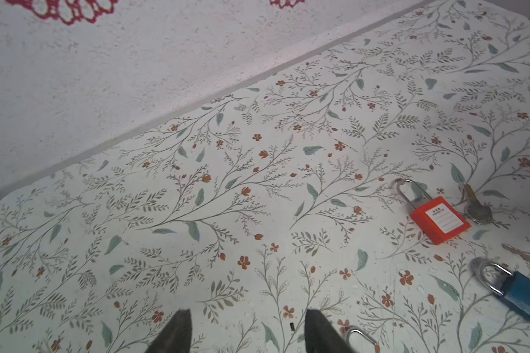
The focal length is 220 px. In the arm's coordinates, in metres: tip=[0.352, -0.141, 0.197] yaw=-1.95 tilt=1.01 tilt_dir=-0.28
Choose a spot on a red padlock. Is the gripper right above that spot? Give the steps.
Red padlock: pixel (436, 217)
Where the gripper would land: (270, 331)
Offset right in the image ≈ 0.213 m
Offset up in the image ≈ 0.112 m
Image right, in the arm's axes = (cos(yaw), sin(yaw)) = (cos(-1.95), sin(-1.95)) = (-0.370, -0.929)
Image up, in the arm's axes = (-sin(yaw), cos(yaw)) = (0.929, -0.370)
Move = offset right × image right + offset up × image up = 0.213 × (-0.370, -0.929) + 0.112 × (0.929, -0.370) = (0.025, -0.239) m
New position = tip + move = (0.352, -0.141) + (0.025, -0.239) = (0.377, -0.380) m
Length of the move = √(0.025² + (-0.239)²) = 0.240 m
Lined up (within 0.02 m)? 0.240 ≥ 0.02, so no
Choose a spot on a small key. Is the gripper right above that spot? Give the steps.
Small key: pixel (477, 211)
Where the gripper would land: (270, 331)
Offset right in the image ≈ 0.273 m
Offset up in the image ≈ 0.121 m
Image right, in the arm's axes = (cos(yaw), sin(yaw)) = (cos(-1.95), sin(-1.95)) = (-0.370, -0.929)
Image up, in the arm's axes = (-sin(yaw), cos(yaw)) = (0.929, -0.370)
Move = offset right × image right + offset up × image up = 0.273 × (-0.370, -0.929) + 0.121 × (0.929, -0.370) = (0.011, -0.298) m
New position = tip + move = (0.352, -0.141) + (0.011, -0.298) = (0.363, -0.439) m
Length of the move = √(0.011² + (-0.298)²) = 0.298 m
Lined up (within 0.02 m)? 0.298 ≥ 0.02, so no
